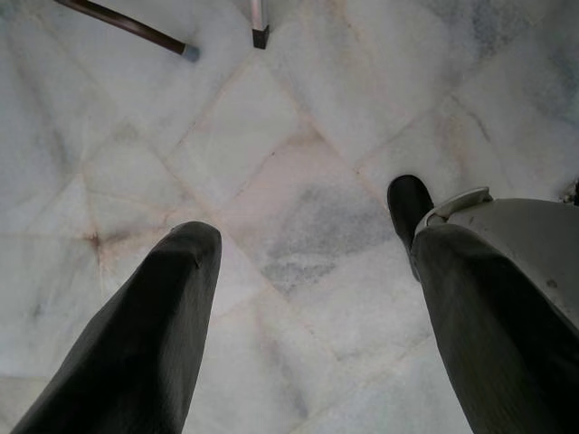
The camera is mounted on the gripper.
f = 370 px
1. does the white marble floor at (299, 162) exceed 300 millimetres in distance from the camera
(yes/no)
yes
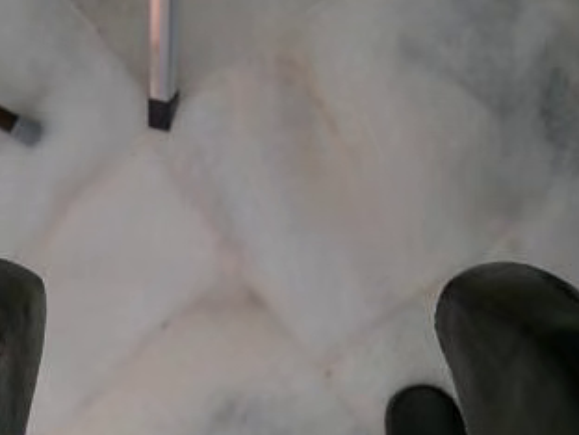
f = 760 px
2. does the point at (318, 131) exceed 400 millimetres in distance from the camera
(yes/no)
yes
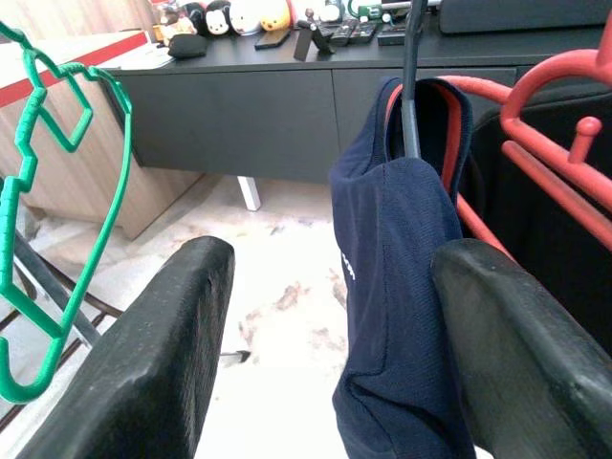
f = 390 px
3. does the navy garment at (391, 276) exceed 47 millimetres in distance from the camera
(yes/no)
yes
